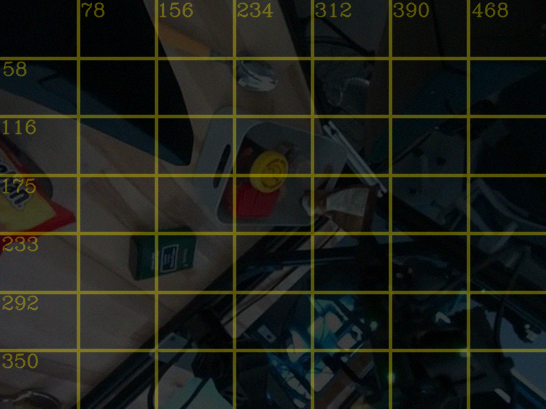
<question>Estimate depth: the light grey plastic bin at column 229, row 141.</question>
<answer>44.6 centimeters from the camera.</answer>
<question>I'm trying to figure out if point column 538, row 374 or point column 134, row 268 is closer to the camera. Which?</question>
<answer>Point column 134, row 268 is closer to the camera.</answer>
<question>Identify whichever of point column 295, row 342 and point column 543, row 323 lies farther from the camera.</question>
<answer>Point column 295, row 342 is farther.</answer>
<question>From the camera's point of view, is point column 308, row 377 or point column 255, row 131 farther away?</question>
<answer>I'd go with point column 308, row 377.</answer>
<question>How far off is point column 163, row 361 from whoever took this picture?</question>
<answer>Depth: 63.0 centimeters.</answer>
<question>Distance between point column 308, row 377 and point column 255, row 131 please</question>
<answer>Around 259.3 centimeters, point to point.</answer>
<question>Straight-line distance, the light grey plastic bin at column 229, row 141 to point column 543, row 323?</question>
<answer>I get 44.0 centimeters.</answer>
